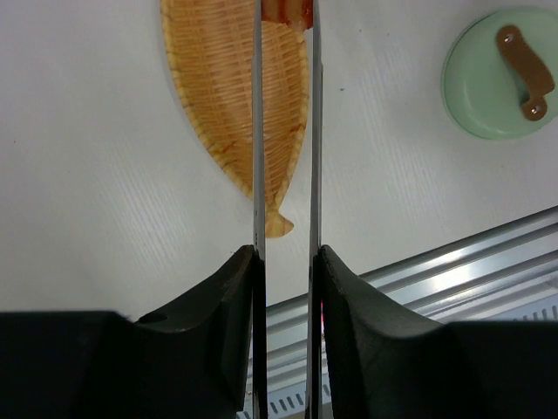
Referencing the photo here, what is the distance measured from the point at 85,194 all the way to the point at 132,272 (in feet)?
0.295

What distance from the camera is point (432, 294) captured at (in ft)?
1.186

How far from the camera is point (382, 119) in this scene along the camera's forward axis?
12.24 inches

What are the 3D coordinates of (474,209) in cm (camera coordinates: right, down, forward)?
(19.1, -0.1, 33.7)

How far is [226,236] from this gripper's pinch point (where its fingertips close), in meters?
0.197

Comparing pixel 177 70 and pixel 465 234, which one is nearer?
pixel 177 70

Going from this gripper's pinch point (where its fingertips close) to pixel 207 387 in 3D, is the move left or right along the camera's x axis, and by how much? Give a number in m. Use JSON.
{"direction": "left", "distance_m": 0.016}

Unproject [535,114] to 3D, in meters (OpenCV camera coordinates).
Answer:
(0.215, -0.081, 0.287)

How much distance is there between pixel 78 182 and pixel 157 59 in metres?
0.137

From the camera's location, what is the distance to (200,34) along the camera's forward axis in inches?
10.93

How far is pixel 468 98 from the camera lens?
28.8 cm

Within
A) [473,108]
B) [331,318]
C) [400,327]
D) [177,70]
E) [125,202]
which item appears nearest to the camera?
[400,327]

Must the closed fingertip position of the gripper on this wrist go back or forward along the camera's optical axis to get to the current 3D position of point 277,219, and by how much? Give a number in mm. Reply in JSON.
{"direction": "forward", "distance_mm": 129}

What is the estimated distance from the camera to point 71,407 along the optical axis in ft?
0.106

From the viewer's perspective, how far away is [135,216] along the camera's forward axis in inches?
12.99

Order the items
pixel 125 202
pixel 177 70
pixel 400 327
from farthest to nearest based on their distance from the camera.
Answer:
pixel 125 202, pixel 177 70, pixel 400 327

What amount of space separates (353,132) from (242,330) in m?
0.241

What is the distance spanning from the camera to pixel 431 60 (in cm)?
29.8

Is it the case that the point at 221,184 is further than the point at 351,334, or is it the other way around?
the point at 221,184

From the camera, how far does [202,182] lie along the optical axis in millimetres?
323

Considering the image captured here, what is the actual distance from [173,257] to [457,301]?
30.3 cm

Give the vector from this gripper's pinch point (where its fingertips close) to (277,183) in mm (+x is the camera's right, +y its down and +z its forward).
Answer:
(-6, -41, 134)

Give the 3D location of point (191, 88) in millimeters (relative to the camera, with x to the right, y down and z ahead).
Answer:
(-75, -99, 277)

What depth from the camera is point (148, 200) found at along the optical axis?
32.6cm

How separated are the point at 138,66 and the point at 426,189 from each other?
288 mm

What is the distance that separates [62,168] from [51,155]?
14mm

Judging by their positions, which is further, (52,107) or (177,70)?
(52,107)
